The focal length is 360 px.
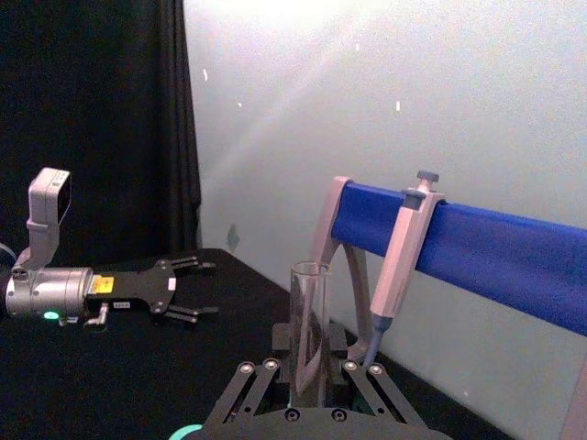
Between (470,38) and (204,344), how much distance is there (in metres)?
0.533

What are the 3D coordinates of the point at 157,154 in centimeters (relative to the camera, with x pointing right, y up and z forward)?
(-36.7, 18.0, 98.7)

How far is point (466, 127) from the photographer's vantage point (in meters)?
0.407

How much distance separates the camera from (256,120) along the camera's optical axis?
0.756 m

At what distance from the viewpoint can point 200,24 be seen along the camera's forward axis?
2.931ft

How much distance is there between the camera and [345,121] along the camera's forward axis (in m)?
0.557

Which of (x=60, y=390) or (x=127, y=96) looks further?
(x=127, y=96)

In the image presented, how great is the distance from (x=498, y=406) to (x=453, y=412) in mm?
50

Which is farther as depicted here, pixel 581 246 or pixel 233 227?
pixel 233 227

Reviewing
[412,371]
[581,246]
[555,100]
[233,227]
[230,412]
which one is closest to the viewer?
[230,412]

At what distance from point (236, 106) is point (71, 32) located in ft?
1.359

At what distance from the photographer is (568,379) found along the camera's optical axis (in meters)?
0.356

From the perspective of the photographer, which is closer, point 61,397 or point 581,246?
point 581,246

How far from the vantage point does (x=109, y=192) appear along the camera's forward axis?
0.930 m

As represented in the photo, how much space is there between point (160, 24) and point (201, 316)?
0.824 m

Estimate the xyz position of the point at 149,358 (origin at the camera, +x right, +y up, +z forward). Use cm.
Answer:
(-20.2, -19.8, 51.2)

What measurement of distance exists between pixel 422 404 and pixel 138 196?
2.754 feet

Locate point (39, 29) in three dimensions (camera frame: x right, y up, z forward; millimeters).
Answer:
(-549, 417, 782)

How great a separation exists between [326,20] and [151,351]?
569 mm

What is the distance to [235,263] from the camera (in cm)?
87.7

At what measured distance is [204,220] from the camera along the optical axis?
3.437ft

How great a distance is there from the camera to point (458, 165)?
0.421 m

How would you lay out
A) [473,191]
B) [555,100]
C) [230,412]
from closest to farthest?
[230,412], [555,100], [473,191]
